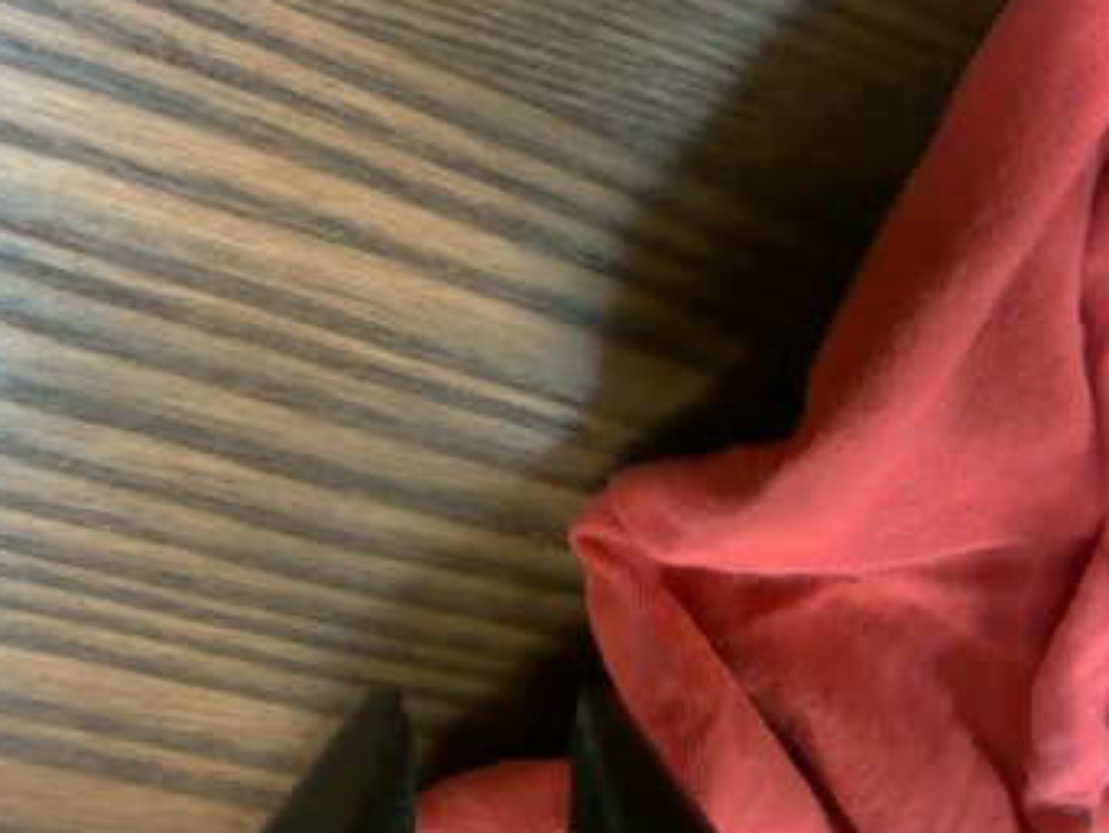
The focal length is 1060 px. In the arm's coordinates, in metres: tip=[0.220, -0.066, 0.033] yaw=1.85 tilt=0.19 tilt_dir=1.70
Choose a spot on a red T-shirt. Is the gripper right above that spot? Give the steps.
Red T-shirt: pixel (1107, 588)
Where the gripper would land: (425, 454)
Error right in the image ≈ 0.094 m
Error up in the image ≈ -0.022 m
Image right, in the arm's axes = (cos(yaw), sin(yaw)) = (cos(1.85), sin(1.85)) = (-0.276, 0.961)
Image up, in the arm's axes = (-sin(yaw), cos(yaw)) = (-0.961, -0.276)
Move = error right × image right + error up × image up = 0.094 × (-0.276, 0.961) + (-0.022) × (-0.961, -0.276) = (-0.005, 0.096) m
New position = tip + move = (0.220, -0.066) + (-0.005, 0.096) = (0.215, 0.030) m
Distance to move = √((-0.005)² + 0.096²) = 0.096 m
Lined up (within 0.02 m)? 0.096 ≥ 0.02, so no
